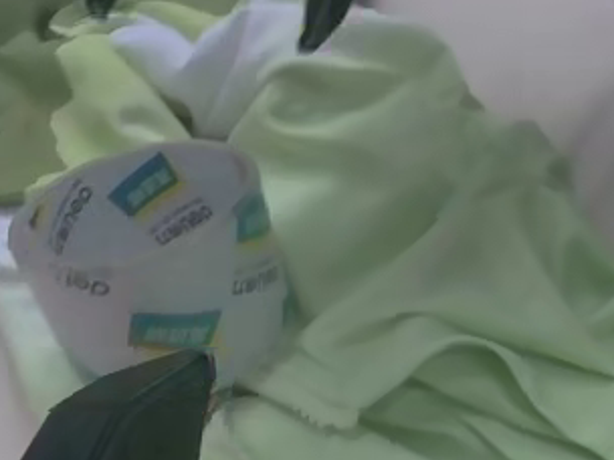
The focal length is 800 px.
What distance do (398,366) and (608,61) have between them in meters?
0.26

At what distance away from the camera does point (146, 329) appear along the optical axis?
276mm

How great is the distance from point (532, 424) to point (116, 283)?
0.471 ft

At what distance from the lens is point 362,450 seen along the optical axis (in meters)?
0.26

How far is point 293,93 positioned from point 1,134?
0.537 feet

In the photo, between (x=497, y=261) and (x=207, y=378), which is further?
(x=497, y=261)

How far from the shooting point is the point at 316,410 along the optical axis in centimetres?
26.7

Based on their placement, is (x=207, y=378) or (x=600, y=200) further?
(x=600, y=200)

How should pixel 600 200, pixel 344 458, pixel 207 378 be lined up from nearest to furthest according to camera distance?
1. pixel 207 378
2. pixel 344 458
3. pixel 600 200

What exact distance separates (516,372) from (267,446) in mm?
87

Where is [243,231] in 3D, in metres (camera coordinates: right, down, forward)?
(-0.021, 0.001, 0.279)

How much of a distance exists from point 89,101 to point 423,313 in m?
0.22

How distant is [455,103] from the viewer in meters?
0.36

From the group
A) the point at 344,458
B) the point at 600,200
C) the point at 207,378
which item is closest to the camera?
the point at 207,378

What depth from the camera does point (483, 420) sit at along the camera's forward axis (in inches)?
10.10

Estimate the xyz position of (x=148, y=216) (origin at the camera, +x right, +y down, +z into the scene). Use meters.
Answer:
(-0.054, -0.004, 0.286)

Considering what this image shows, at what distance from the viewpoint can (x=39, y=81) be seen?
44.7 cm

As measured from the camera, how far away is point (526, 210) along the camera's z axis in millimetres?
319

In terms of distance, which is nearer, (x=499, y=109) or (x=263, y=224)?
(x=263, y=224)

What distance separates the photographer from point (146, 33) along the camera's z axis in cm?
43.7

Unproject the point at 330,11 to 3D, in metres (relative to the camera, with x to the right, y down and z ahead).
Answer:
(0.008, -0.070, 0.266)

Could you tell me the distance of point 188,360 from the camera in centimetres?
9.8
